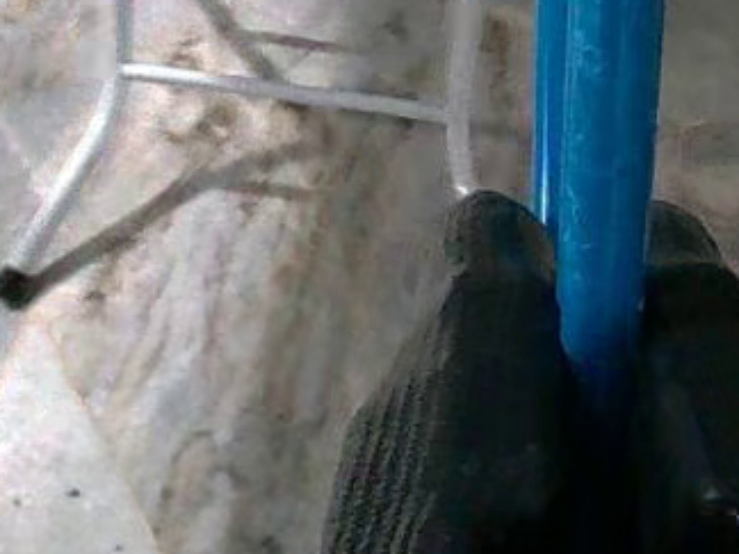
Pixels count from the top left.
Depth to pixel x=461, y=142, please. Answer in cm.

85.4 cm

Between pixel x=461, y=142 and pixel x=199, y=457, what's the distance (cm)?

36.3 cm

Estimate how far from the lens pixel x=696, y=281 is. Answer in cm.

6.9 cm

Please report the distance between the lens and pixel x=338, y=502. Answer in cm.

6.2 cm

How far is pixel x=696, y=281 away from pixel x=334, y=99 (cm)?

91.6 cm

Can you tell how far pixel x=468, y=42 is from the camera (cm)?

80.8 cm

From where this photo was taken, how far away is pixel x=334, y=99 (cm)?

96.4 cm

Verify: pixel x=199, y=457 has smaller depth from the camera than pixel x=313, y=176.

yes

